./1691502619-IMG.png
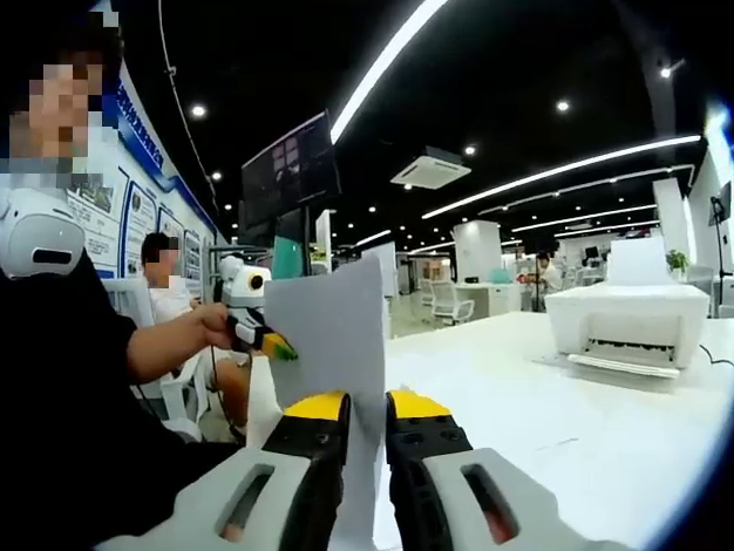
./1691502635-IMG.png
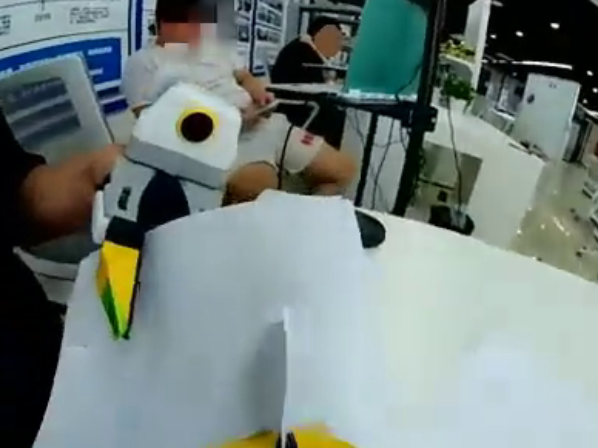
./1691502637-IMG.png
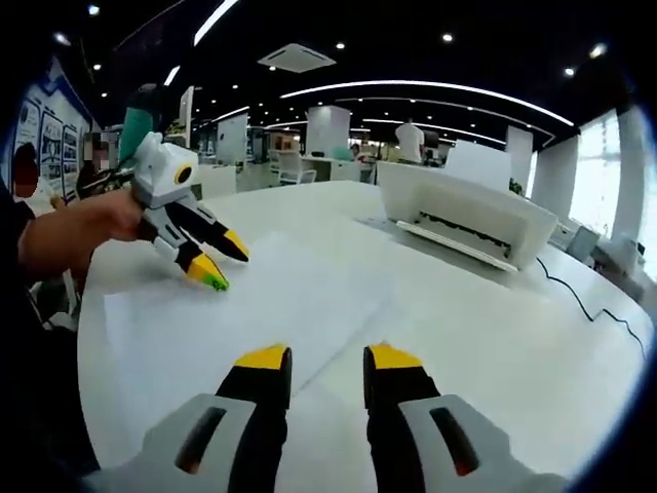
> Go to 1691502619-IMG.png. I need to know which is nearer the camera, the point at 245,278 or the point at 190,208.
The point at 245,278.
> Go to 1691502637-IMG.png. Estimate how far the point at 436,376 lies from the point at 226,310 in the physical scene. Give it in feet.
0.7 ft.
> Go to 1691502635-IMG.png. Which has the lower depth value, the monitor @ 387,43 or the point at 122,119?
The monitor @ 387,43.
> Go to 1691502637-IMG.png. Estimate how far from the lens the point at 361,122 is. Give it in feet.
18.0 ft.
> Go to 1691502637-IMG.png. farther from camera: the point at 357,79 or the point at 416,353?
The point at 357,79.
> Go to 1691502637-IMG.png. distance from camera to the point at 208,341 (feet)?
0.5 ft.
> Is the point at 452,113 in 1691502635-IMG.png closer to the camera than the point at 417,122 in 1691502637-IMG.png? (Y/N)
Y.
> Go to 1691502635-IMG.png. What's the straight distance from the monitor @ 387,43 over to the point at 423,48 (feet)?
0.5 ft.
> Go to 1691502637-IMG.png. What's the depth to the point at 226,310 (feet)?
0.7 ft.
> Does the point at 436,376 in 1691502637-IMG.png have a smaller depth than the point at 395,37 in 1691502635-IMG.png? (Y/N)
Y.
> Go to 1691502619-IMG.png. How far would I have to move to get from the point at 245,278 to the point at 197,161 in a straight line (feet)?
11.9 ft.
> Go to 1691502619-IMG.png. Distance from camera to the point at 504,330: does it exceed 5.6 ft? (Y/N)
N.
